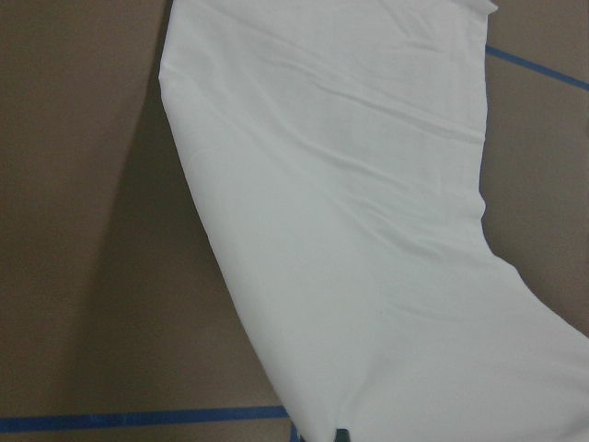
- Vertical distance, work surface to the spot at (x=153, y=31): 0.000 m.
